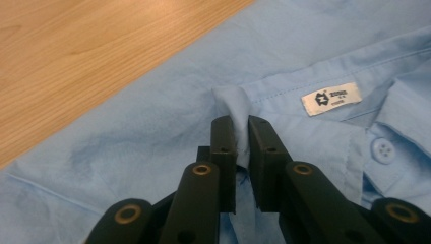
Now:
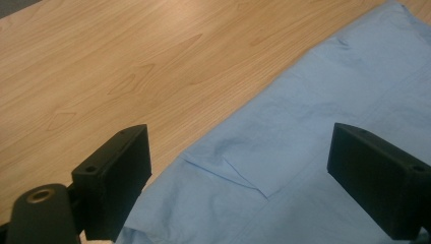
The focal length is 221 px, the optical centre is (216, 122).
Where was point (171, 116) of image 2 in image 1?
[26, 102]
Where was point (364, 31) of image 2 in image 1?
out of view
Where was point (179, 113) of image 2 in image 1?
[42, 97]
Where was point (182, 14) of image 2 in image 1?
out of view
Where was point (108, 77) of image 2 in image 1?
out of view
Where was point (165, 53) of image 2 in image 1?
[43, 10]
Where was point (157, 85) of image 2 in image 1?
[16, 56]
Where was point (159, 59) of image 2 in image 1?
[31, 19]
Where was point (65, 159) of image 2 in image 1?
out of view
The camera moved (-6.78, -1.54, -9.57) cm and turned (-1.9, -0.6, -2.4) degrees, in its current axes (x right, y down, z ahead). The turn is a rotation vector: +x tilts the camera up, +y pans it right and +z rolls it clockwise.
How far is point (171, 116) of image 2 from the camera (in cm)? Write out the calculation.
Match in image 1: (26, 102)
Lens distortion: small
With the camera's turn undone = (26, 102) rotated by (1.9, 0.6, 2.4) degrees = (30, 87)
Disparity in x = 30 - 171 = -141 px
Pixels from centre = 30 - 216 = -186 px
Depth = (focal length · move right - pixels from centre · move ahead) / disparity = (221 · (-6.78) - (-186) · (-9.57)) / (-141) = (-1498.38 - 1780.02) / (-141) = -3278.4 / (-141) = 23.3 cm
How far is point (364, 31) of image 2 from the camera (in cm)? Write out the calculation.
Match in image 1: out of view, so can't triangulate
Depth ≈ 25.6 cm
